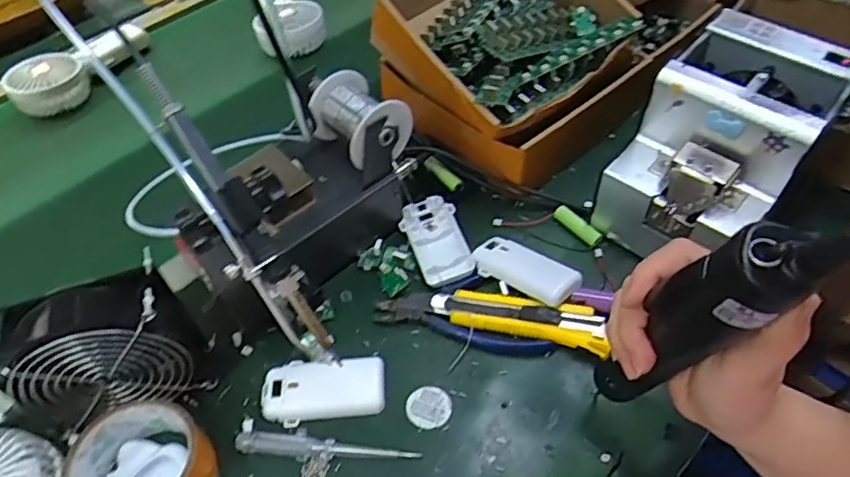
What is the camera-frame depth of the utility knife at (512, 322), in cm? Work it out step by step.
Edges: (429, 301), (609, 343)
Real span parallel to the image plane ≈ 15.3 cm
Span in pixels = √((609 − 429)² + (343 − 301)²) = 185 px
Focal length ≈ 590 px
Distance from the camera = focal length × real span ÷ span in pixels = 590 × 15.3 ÷ 185 = 48.8 cm
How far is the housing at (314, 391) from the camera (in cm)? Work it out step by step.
Edges: (260, 396), (385, 389)
Real span parallel to the image plane ≈ 9.7 cm
Span in pixels = √((385 − 260)² + (396 − 389)²) = 125 px
Distance from the camera = focal length × real span ÷ span in pixels = 590 × 9.7 ÷ 125 = 45.8 cm
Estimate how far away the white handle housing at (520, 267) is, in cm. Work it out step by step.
Edges: (476, 248), (573, 292)
Real span parallel to the image plane ≈ 9.2 cm
Span in pixels = √((573 − 476)² + (292 − 248)²) = 107 px
Distance from the camera = focal length × real span ÷ span in pixels = 590 × 9.2 ÷ 107 = 50.7 cm
